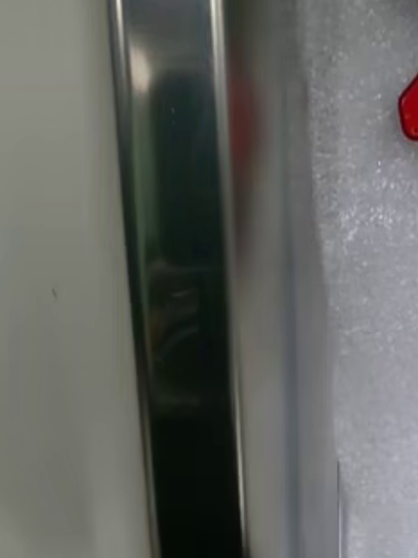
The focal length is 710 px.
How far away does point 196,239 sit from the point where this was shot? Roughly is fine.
0.07 metres
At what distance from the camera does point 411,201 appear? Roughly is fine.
0.09 metres
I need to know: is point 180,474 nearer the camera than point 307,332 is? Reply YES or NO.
YES
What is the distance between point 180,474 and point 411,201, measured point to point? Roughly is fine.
0.05 metres
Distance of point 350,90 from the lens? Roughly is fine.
0.09 metres
